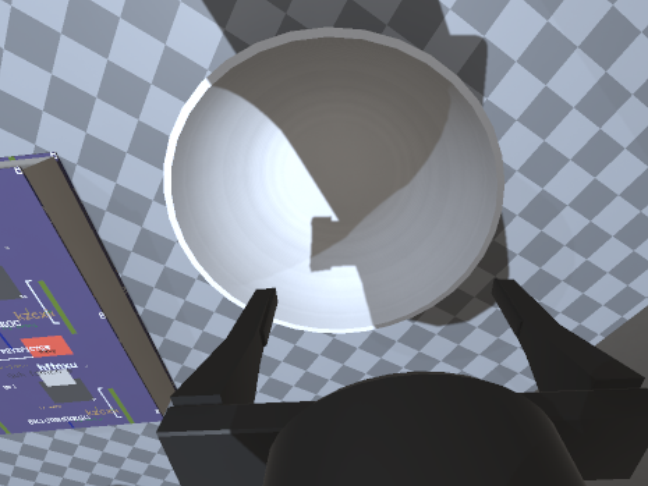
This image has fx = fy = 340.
Question: So how far away from us is the bowl located at x=335, y=178 in this picture?
Answer: ~0.187 metres.

Question: So how far away from us is the book located at x=48, y=309 in this picture?
Answer: ~0.200 metres.

Question: So how far away from us is point x=577, y=254 in this picture?
Answer: ~0.219 metres.

Question: So how far away from us is point x=567, y=49 in this picture?
Answer: ~0.164 metres.

Question: So how far away from us is point x=271, y=379 in this picture?
Answer: ~0.266 metres.

